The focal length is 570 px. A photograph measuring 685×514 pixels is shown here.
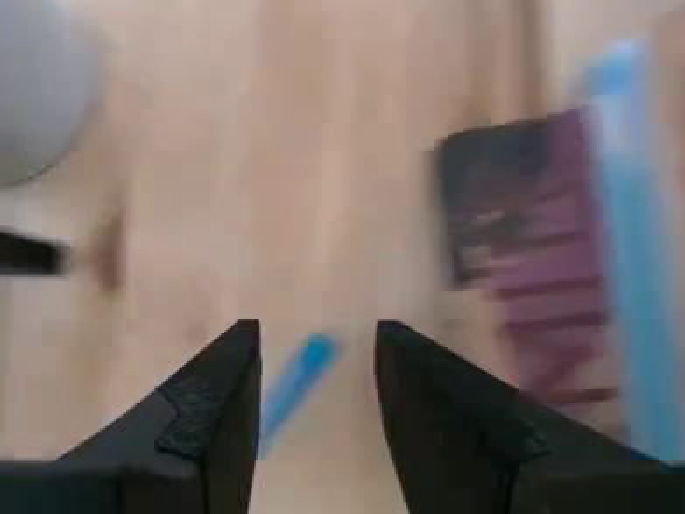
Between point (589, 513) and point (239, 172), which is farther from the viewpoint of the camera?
point (239, 172)

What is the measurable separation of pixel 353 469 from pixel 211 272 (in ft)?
0.236

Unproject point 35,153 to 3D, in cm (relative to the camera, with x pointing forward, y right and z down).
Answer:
(18.3, -10.6, -3.6)

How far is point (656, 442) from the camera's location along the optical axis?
0.410 feet

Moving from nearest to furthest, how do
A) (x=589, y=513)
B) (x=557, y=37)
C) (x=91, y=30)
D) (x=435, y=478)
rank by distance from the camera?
1. (x=589, y=513)
2. (x=435, y=478)
3. (x=557, y=37)
4. (x=91, y=30)

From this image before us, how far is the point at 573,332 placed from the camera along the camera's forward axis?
0.448ft

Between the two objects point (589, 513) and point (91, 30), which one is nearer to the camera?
point (589, 513)

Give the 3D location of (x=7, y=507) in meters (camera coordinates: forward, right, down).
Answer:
(0.032, -0.020, 0.015)

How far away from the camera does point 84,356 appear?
0.180m

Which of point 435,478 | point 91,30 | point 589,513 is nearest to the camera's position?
point 589,513

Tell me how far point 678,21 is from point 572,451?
0.148 m

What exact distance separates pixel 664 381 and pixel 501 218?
0.157ft

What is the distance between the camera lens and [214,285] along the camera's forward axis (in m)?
0.176

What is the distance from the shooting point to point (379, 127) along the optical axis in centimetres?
17.5

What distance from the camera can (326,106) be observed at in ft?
0.587

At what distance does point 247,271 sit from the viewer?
0.175m

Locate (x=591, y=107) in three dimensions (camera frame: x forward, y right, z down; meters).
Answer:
(0.143, 0.059, -0.036)

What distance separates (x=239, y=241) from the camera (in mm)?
177

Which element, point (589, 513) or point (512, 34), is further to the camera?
point (512, 34)

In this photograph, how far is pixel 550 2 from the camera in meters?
0.172

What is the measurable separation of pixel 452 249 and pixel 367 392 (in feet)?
0.153

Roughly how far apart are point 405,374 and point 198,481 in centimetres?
4.4

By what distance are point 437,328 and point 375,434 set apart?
34mm
